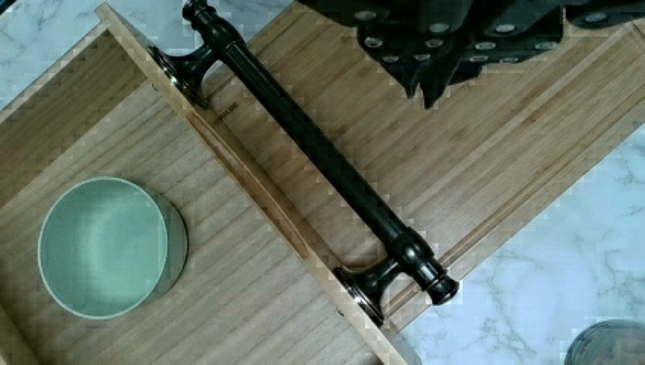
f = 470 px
Prompt: Does the cutting board near (487, 145) lie beyond 30 inches of the camera?
Response: no

Prompt: Quick one: depth of the handle near (320, 152)? Use inches. Round it.
Response: 14 inches

Prompt: Say how far the cutting board near (487, 145) is from the handle near (320, 152). Use inches. Round it.
Response: 6 inches

Prompt: What's the depth of the surface at (469, 225) in this frame? Use inches. Round it.
Response: 16 inches

